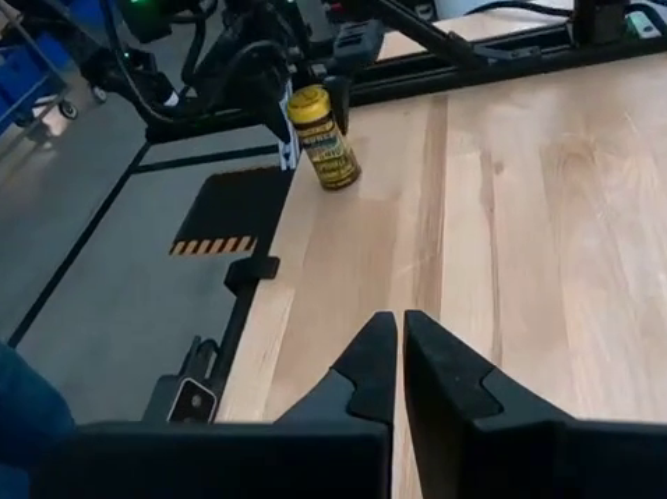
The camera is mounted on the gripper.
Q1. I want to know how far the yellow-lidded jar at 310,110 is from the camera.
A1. 0.432 metres, roughly.

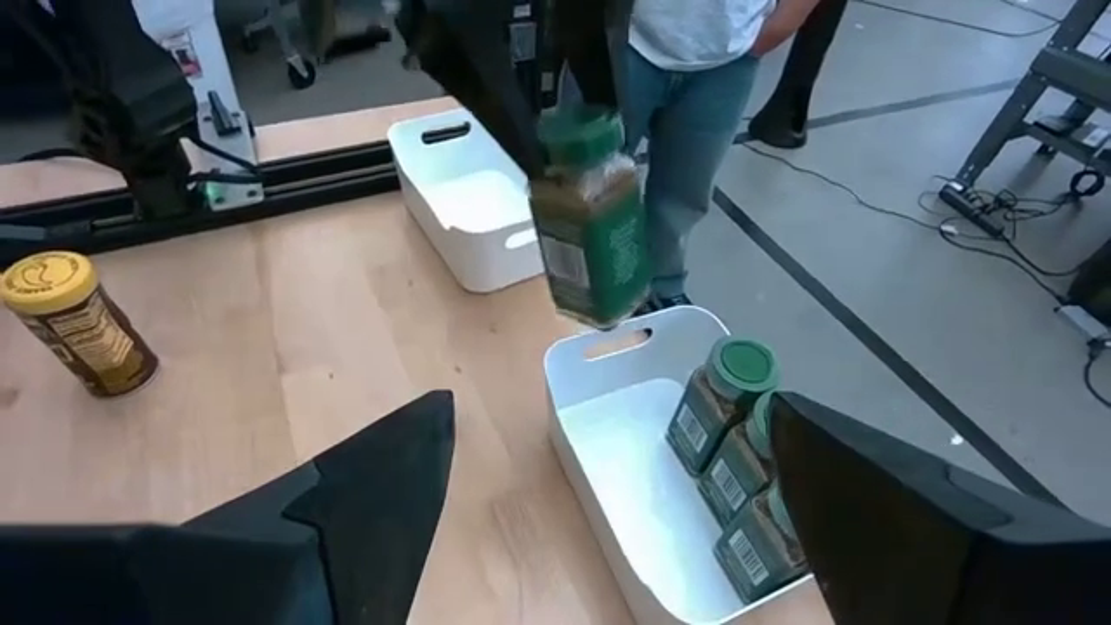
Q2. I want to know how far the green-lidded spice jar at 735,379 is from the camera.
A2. 0.340 metres, roughly.

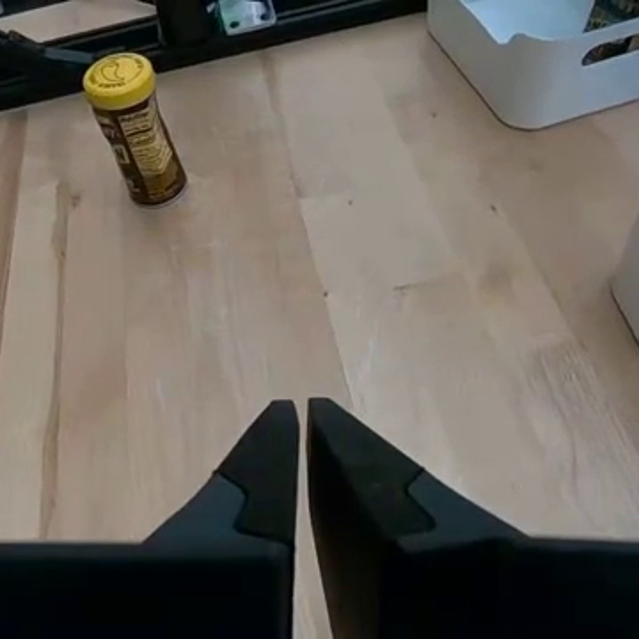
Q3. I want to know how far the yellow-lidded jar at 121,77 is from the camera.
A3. 0.386 metres, roughly.

